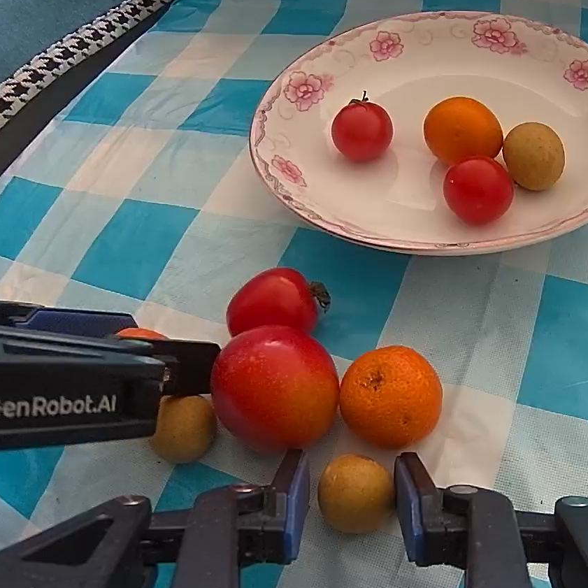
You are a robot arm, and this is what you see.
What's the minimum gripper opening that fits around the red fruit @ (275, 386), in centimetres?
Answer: Just about 4.1 centimetres.
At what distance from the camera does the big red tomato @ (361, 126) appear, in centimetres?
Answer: It's about 22.1 centimetres away.
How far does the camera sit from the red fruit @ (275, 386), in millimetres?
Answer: Close to 156 millimetres.
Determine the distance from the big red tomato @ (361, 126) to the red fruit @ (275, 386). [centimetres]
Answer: Estimated: 13.1 centimetres.
